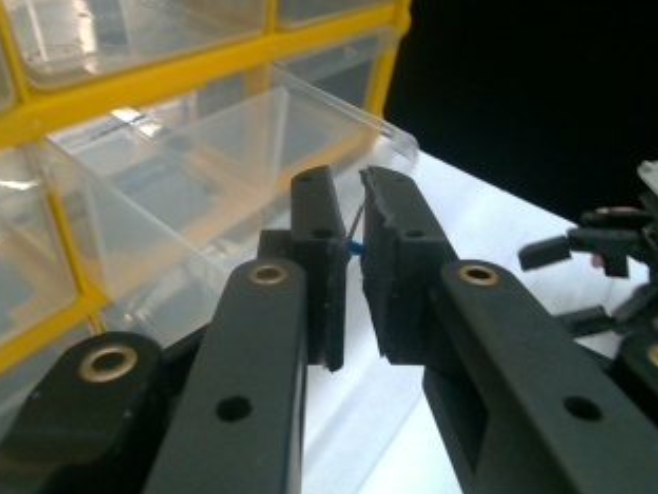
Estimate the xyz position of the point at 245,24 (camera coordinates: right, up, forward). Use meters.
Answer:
(-0.040, 0.107, 0.217)

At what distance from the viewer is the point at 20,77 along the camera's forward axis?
139 millimetres

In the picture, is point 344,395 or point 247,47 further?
point 344,395

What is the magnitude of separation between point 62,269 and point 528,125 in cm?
87.9

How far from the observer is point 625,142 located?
2.670 ft

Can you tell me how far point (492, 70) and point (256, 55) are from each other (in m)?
0.781

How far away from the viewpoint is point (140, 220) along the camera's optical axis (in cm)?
14.5

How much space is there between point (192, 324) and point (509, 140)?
34.82 inches

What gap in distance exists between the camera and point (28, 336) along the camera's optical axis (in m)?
0.191

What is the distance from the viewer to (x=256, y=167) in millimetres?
250

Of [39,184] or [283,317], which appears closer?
[283,317]

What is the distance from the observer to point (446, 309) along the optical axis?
0.250ft

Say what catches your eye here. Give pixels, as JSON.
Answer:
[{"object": "clear drawer", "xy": [218, 153]}]

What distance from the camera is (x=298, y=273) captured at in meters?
0.078

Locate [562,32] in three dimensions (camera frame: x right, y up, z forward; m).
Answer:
(0.395, 0.364, 0.783)

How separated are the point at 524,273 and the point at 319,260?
1.408 feet

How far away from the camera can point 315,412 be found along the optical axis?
12.38 inches

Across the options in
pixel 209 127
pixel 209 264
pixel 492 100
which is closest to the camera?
pixel 209 264
